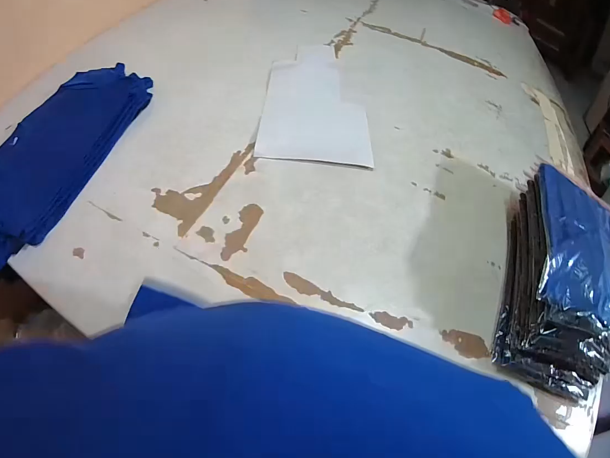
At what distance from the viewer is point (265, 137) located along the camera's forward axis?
757mm

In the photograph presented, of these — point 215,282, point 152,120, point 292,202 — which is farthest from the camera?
point 152,120

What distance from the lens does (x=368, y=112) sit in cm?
85.2

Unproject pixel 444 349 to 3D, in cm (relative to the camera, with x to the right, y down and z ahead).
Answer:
(24.6, 19.9, 52.6)

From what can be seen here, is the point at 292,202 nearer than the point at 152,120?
Yes

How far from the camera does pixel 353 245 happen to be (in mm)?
627

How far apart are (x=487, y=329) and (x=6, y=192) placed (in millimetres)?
1037

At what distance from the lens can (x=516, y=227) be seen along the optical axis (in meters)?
0.650

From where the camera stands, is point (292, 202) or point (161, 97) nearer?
point (292, 202)

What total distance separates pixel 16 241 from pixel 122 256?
0.259 meters

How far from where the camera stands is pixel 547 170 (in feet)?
2.009

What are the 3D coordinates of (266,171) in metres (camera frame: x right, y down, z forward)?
(-0.078, -0.119, 0.704)

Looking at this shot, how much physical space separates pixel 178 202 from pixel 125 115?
31.3 cm

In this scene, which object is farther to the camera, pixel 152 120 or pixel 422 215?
pixel 152 120

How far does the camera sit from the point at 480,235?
2.213ft

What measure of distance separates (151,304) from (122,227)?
0.185 m

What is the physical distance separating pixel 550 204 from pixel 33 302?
130.3cm

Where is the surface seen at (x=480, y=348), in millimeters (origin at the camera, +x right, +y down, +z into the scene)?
(325, 208, 531)

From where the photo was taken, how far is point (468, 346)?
0.532 metres

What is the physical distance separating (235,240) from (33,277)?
41.1 centimetres

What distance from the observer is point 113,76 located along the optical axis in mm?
800

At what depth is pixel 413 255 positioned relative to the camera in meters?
0.629

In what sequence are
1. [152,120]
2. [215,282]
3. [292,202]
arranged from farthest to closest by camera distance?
1. [152,120]
2. [292,202]
3. [215,282]
